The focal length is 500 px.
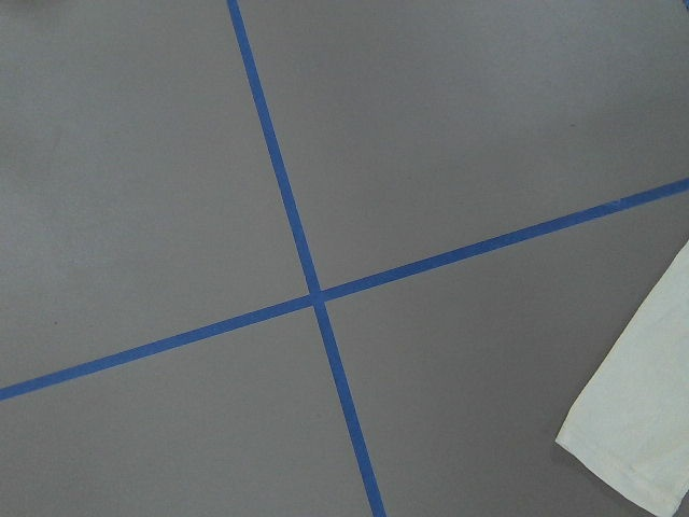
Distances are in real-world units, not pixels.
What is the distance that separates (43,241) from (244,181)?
0.627ft

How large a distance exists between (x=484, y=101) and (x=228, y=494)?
0.397 metres

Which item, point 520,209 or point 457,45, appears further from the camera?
point 457,45

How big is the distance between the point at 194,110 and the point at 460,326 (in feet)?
1.017

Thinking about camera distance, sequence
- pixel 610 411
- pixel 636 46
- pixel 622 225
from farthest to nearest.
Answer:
pixel 636 46
pixel 622 225
pixel 610 411

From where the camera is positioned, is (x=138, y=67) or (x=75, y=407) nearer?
(x=75, y=407)

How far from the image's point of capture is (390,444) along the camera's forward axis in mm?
398

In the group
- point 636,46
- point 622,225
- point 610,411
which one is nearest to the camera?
point 610,411

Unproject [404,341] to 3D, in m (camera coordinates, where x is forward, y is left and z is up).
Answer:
(0.413, -0.049, -0.066)

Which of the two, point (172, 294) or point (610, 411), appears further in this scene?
point (172, 294)

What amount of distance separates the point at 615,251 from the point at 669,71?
173 mm

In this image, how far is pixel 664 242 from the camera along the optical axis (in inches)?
16.22

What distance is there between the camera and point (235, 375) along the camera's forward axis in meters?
0.417

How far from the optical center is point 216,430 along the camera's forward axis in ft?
1.344

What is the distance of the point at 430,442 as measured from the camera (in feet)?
1.301

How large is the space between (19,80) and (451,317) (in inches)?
18.44

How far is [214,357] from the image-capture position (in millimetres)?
421

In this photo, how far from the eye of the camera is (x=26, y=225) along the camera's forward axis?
0.457 metres

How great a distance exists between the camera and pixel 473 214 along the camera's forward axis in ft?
1.405

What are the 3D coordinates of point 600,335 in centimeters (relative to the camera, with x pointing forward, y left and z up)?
(40.2, -20.5, -6.0)

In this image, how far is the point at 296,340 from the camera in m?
0.419

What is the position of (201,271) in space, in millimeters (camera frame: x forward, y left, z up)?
(436, 125, -9)

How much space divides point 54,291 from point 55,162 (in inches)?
4.82
